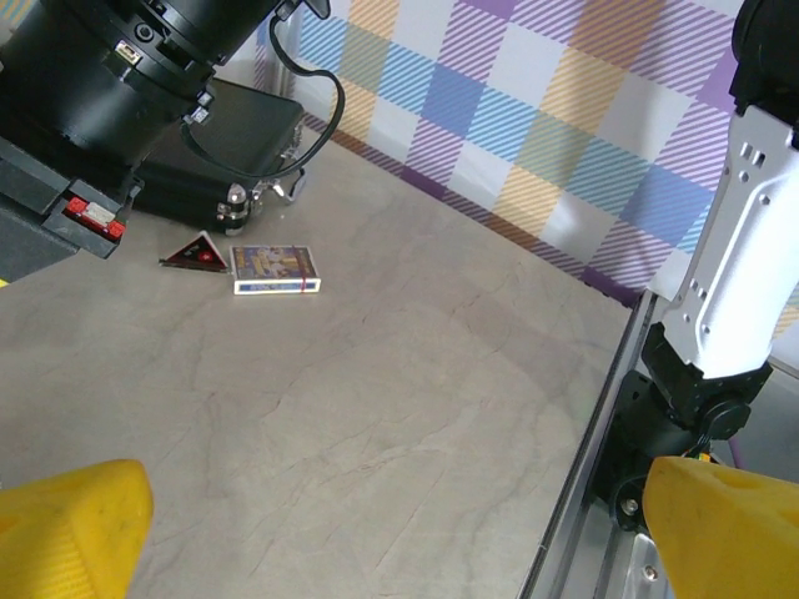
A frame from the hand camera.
Question: What left-right shift would put the TCP in line with the small patterned card? In centimeters, please. Roughly is fine.
Answer: 12 centimeters to the left

Question: Along the direction of approach, how far does the small patterned card lie ahead of the tips? In centimeters, please. Roughly is fine.
Answer: approx. 41 centimeters

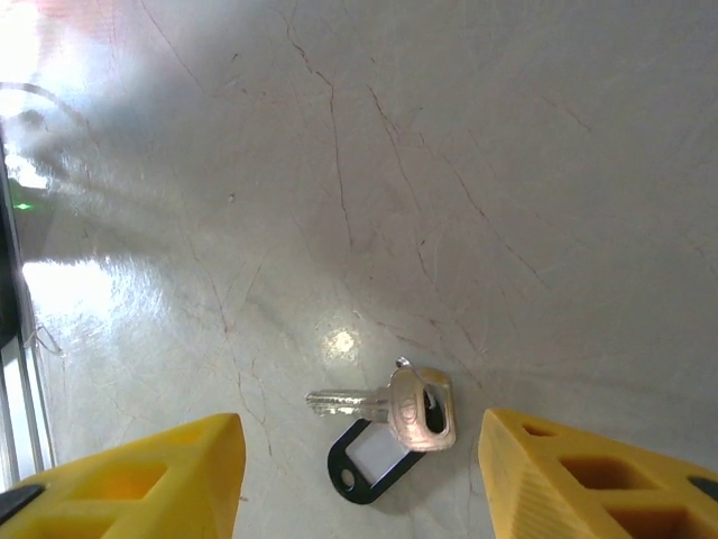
Question: What left-right shift would put the TCP in line with the silver key located at (395, 404)? In centimeters, please. Roughly is fine.
Answer: 1 centimeter to the right

Question: Along the direction of approach, how far does the black tag located at (365, 458) lie ahead of the tips? In centimeters, please. Roughly is fine.
Answer: approx. 3 centimeters

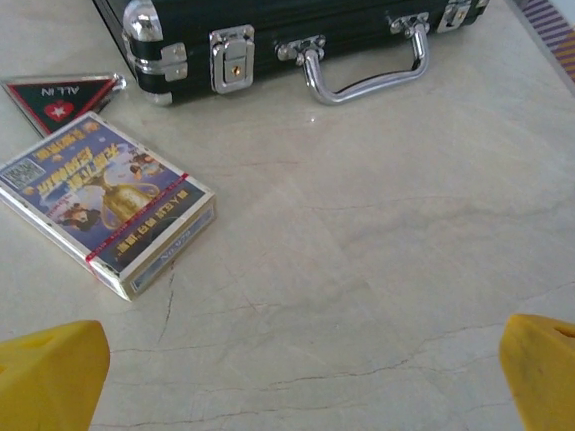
Question: What left-right shift would put the TCP in line with the boxed card deck located at (107, 202)? In centimeters, please. Roughly is fine.
Answer: 9 centimeters to the left

Question: Along the direction of approach, how far does the black case located at (283, 2) lie ahead of the tips? In centimeters, please. Roughly is fine.
Answer: approx. 18 centimeters

